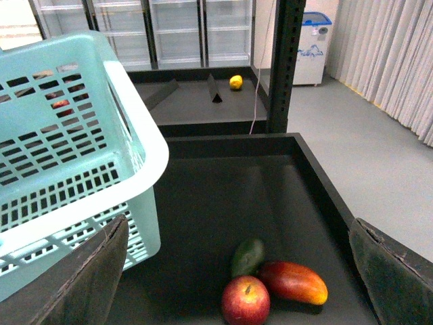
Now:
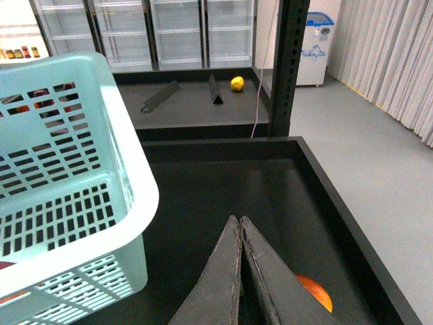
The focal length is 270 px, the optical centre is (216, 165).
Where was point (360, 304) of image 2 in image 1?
[354, 292]
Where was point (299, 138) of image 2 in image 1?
[296, 134]
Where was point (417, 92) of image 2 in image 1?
[414, 91]
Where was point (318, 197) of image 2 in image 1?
[315, 191]
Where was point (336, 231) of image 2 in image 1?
[332, 223]
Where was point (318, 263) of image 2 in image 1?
[314, 254]
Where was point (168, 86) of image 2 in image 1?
[168, 84]
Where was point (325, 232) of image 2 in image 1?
[321, 225]
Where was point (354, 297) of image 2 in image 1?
[349, 286]
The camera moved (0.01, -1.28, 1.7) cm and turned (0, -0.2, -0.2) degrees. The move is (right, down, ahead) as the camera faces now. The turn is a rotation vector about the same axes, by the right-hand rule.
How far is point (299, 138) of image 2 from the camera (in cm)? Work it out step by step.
Same point in image 1: (296, 134)
Lens distortion: small
Corrected for the turn = (296, 134) rotated by (0, 0.2, 0.2) degrees = (297, 134)
Disparity in y = 134 - 138 = -4 px, too small to triangulate
Estimated depth ≈ 84.1 cm
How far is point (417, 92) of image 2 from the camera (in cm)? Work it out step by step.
Same point in image 1: (414, 91)
Lens distortion: small
Corrected for the turn = (414, 91) rotated by (0, 0.2, 0.2) degrees = (416, 92)
Disparity in x = 416 - 417 = -1 px, too small to triangulate
Estimated depth ≈ 229.4 cm
